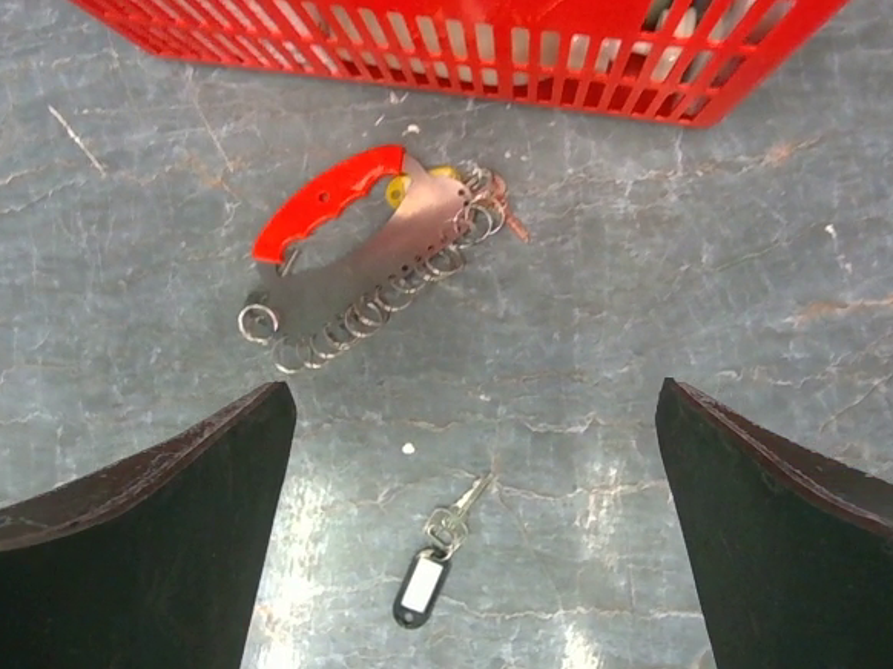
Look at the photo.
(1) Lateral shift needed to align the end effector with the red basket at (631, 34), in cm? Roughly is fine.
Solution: right by 7
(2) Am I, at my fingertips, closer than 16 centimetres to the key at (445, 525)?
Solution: No
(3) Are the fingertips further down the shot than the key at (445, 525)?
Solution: No
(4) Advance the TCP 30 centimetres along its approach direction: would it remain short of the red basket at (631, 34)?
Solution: No
